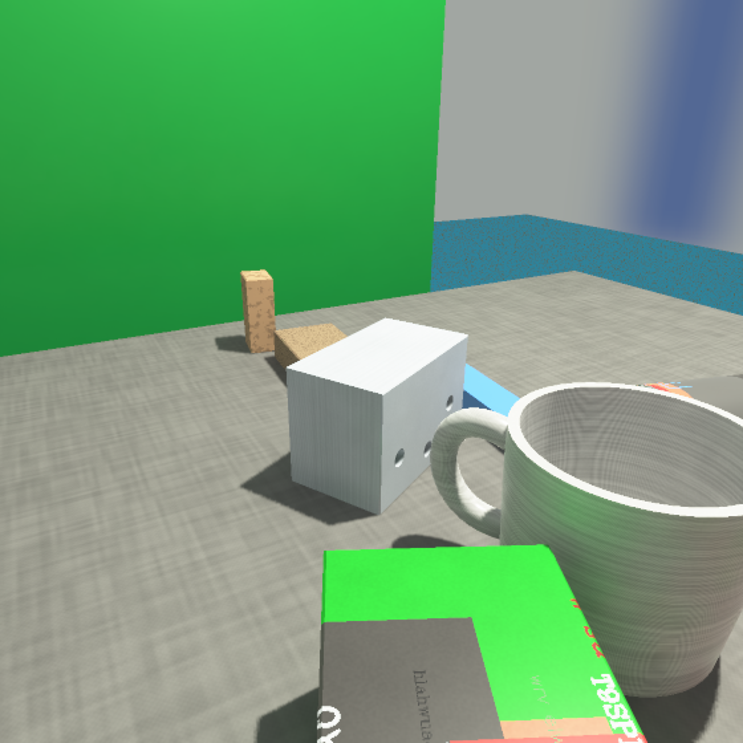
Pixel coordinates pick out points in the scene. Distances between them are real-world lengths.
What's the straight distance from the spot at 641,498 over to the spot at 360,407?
Approximately 10.6 centimeters
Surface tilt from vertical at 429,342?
Approximately 90°
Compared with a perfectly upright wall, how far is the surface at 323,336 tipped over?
Approximately 90°
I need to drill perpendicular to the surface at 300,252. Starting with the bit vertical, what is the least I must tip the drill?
Approximately 90°
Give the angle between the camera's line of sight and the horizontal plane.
Approximately 23°
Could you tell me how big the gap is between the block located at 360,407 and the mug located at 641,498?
Approximately 2.0 centimeters
